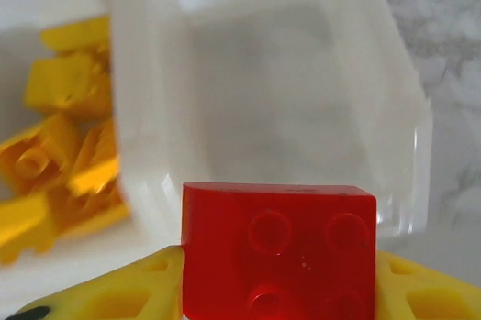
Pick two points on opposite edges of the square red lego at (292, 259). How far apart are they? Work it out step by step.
Physical size ~ 4.2 cm
Edges: (185, 257), (374, 261)
Apparent size = sqrt((374 - 185)**2 + (261 - 257)**2) = 189 px
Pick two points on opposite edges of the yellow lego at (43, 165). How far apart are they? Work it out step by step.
Physical size ~ 3.2 cm
Edges: (25, 131), (53, 184)
Apparent size = sqrt((53 - 25)**2 + (184 - 131)**2) = 60 px
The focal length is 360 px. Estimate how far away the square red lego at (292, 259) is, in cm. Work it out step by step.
Depth = focal length * physical size / apparent size = 360 * 4.2 / 189 = 8.0 cm
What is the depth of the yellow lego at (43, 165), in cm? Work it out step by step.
Depth = focal length * physical size / apparent size = 360 * 3.2 / 60 = 19.2 cm
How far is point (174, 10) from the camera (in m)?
0.223
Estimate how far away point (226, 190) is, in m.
0.083
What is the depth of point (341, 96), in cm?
23.6
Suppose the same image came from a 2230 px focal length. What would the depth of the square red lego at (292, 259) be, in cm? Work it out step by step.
Depth = focal length * physical size / apparent size = 2230 * 4.2 / 189 = 49.6 cm
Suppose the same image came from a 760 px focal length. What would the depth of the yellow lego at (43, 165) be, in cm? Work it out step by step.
Depth = focal length * physical size / apparent size = 760 * 3.2 / 60 = 40.5 cm
